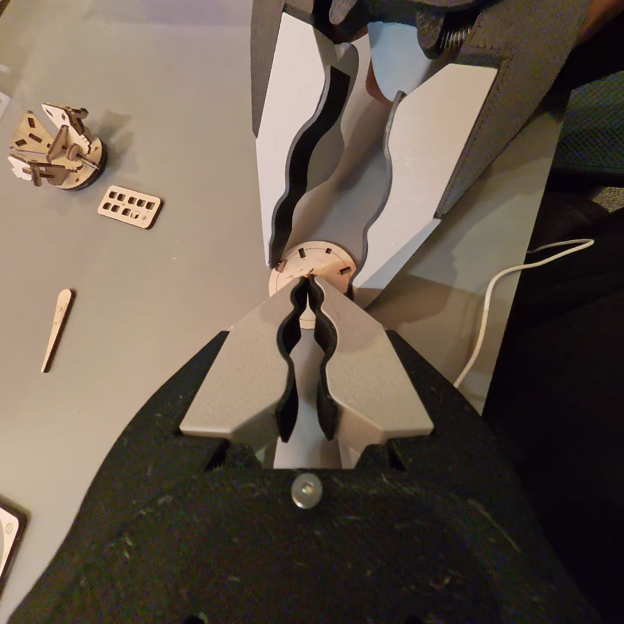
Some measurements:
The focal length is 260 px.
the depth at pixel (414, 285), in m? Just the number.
0.142

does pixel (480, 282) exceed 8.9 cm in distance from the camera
yep

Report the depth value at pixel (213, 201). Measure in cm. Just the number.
18.4

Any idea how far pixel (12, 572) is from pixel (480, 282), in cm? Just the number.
31.9

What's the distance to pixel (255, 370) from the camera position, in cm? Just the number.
8.1

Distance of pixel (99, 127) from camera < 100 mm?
nope

